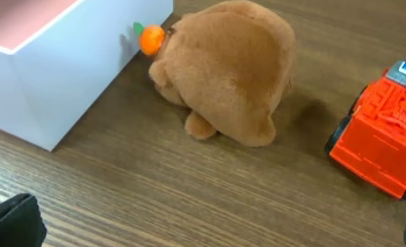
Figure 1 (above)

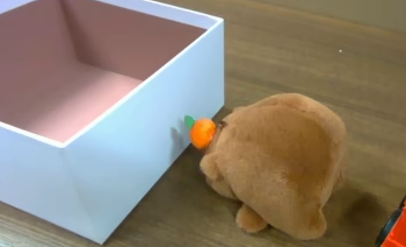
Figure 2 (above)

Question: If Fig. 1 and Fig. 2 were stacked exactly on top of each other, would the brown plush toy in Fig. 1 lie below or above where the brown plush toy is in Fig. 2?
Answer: above

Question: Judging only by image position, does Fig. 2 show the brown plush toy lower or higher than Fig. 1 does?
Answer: lower

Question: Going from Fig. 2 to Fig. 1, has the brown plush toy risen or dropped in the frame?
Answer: risen

